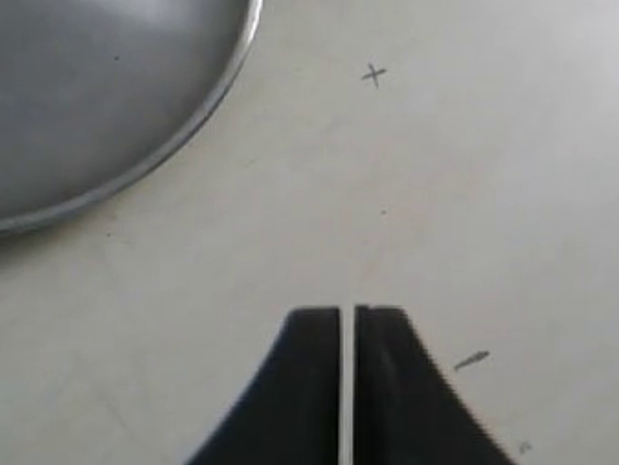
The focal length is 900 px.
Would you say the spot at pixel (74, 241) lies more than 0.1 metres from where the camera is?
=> Yes
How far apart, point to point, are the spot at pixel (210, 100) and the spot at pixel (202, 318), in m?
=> Roughly 0.068 metres in a straight line.
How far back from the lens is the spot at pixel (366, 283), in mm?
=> About 303 millimetres from the camera.
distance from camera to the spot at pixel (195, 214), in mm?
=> That's 293 millimetres.
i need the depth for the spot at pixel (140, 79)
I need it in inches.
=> Somewhere near 11.6 inches.
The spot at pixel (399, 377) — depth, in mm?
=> Looks like 97 millimetres.
